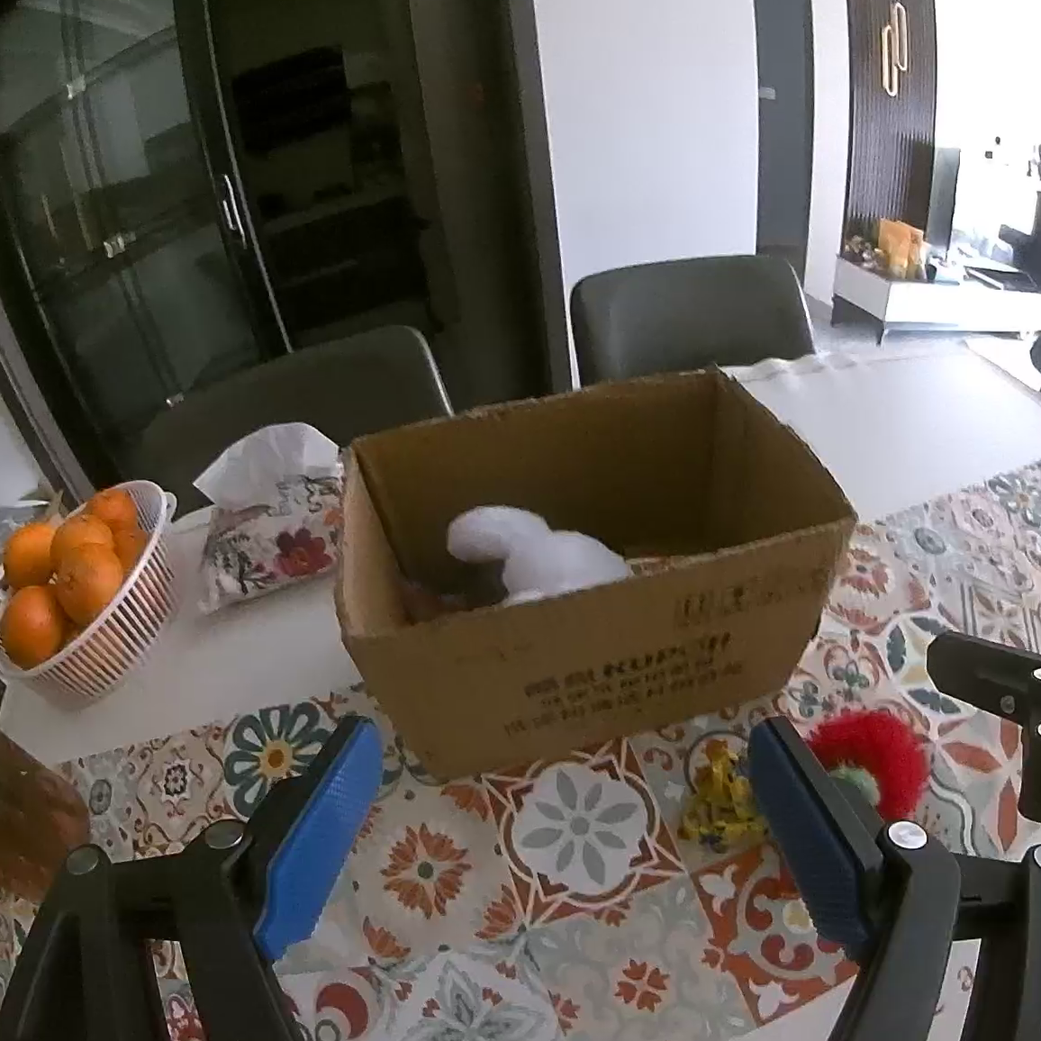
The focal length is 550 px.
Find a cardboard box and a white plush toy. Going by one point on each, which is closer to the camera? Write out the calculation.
Cardboard box: at (683, 466), depth ≈ 36.5 cm
White plush toy: at (543, 560), depth ≈ 28.6 cm
Compare the depths: 28.6 < 36.5
Closer: white plush toy
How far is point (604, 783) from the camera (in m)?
0.31
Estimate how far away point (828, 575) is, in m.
0.25
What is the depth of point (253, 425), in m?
0.53
